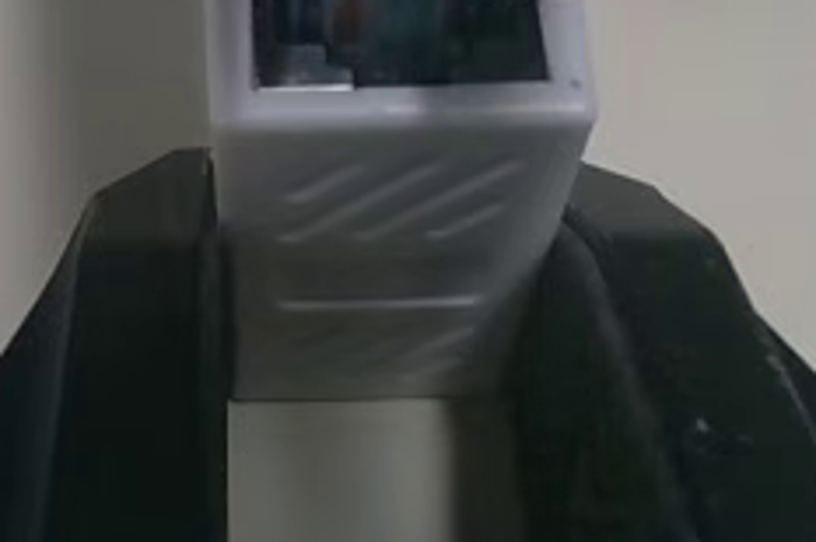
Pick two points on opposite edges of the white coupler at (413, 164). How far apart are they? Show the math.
True size: about 1.9 cm
Edge pixels: (215, 164), (579, 164)
Apparent size = 579 - 215 = 364 px
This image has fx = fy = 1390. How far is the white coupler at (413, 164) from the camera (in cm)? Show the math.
Depth = focal length * true size / apparent size = 1390 * 1.9 / 364 = 7.3 cm
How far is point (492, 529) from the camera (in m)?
0.088
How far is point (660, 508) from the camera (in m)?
0.063
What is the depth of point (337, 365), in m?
0.090
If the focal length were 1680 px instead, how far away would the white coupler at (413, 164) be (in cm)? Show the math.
Depth = focal length * true size / apparent size = 1680 * 1.9 / 364 = 8.8 cm
